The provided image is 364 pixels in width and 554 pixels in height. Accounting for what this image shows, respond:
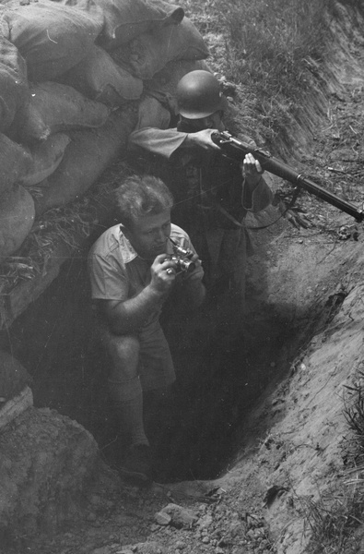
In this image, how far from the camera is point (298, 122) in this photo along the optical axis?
677 centimetres

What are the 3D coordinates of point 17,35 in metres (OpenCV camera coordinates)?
(-0.91, -1.33, 4.20)

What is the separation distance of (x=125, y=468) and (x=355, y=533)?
1.69m

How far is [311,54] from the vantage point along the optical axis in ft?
24.1

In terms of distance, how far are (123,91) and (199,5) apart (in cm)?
280

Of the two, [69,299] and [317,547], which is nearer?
[317,547]

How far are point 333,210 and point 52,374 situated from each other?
267 centimetres

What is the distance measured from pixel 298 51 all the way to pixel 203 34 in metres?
0.90

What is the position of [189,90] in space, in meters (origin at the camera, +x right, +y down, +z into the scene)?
(0.05, -1.22, 5.00)

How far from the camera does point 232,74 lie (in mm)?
6688

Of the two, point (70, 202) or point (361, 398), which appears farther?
point (70, 202)

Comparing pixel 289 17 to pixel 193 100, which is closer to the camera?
pixel 193 100

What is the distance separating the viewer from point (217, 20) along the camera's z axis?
725cm

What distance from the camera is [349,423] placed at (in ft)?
10.9

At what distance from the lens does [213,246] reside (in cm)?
537

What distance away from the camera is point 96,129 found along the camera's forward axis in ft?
16.4

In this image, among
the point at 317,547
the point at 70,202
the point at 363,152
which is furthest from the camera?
the point at 363,152

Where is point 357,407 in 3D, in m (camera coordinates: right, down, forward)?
(0.76, 0.57, 3.32)

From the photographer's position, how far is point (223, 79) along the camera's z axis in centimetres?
627

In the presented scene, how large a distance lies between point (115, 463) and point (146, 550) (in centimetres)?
95

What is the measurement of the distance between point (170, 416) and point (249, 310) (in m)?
0.97

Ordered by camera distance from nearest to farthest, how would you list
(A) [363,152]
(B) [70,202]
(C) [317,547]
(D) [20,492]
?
(C) [317,547] → (D) [20,492] → (B) [70,202] → (A) [363,152]

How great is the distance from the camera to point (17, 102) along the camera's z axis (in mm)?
4020
